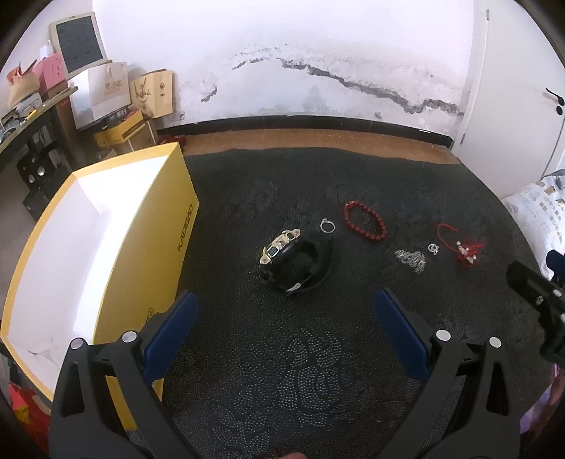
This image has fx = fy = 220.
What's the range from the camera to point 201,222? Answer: ~28.9 centimetres
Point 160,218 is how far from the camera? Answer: ~19.3 centimetres
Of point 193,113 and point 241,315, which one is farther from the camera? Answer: Point 193,113
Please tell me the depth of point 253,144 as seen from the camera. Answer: ~132.2 centimetres
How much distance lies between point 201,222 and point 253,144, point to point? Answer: ~116.8 centimetres
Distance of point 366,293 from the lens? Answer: ~21.7 centimetres
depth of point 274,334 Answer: ~19.2 centimetres
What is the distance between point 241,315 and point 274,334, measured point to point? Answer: ~4.0 centimetres
